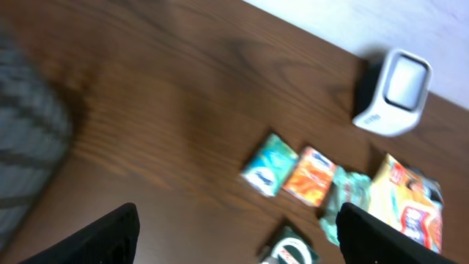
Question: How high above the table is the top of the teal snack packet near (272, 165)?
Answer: about 0.034 metres

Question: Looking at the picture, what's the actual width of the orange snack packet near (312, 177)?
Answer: about 0.058 metres

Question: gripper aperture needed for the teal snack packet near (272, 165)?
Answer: about 0.075 metres

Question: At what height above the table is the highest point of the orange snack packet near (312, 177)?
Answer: about 0.031 metres

